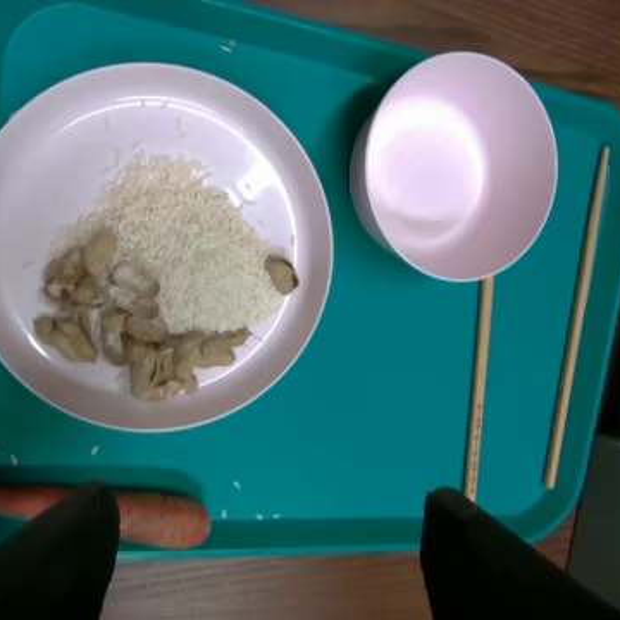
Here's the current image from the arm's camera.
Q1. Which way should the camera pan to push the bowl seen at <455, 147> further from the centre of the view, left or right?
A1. Left

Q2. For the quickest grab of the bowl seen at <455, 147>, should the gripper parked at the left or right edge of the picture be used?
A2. Right

